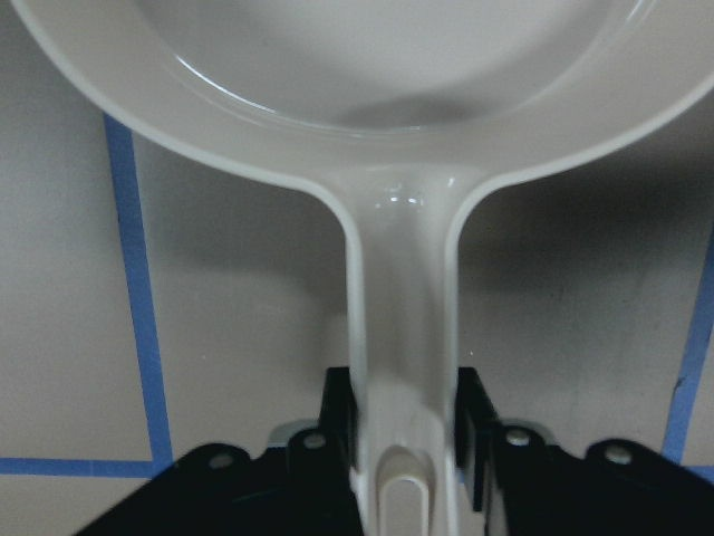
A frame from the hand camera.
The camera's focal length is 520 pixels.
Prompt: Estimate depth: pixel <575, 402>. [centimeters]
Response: 23.2 cm

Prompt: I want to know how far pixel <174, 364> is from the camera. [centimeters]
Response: 22.6 cm

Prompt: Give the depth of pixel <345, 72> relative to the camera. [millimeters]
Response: 183 mm

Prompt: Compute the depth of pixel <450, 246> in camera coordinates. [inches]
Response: 5.7 in

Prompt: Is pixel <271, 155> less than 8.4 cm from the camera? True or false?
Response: False

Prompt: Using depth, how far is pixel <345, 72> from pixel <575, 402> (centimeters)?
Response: 17.0 cm

